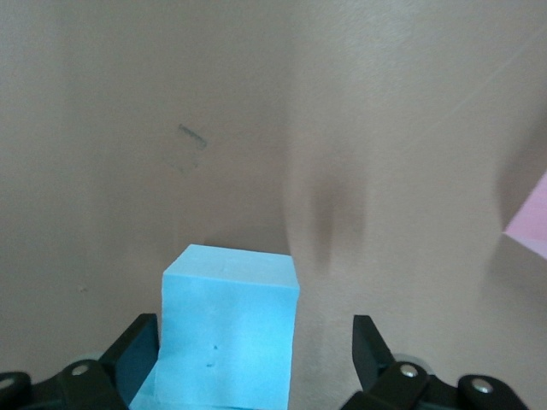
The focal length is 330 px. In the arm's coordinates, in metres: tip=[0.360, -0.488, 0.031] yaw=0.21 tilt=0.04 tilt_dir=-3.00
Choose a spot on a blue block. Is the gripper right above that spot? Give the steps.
Blue block: pixel (229, 330)
Going straight down, the gripper lands at: (255, 333)
Offset right in the picture ≈ -0.008 m
Offset up in the picture ≈ 0.013 m
Picture right, in the arm's axes = (cos(yaw), sin(yaw)) = (cos(0.21), sin(0.21)) = (0.978, 0.208)
Picture up, in the arm's axes = (-sin(yaw), cos(yaw)) = (-0.208, 0.978)
Move = offset right · picture right + offset up · picture up = -0.008 · (0.978, 0.208) + 0.013 · (-0.208, 0.978) = (-0.011, 0.011) m
New position = tip + move = (0.360, -0.488) + (-0.011, 0.011) = (0.349, -0.477) m
Distance to move = √((-0.011)² + 0.011²) = 0.016 m
Lined up (within 0.02 m)? 0.016 < 0.02, so yes
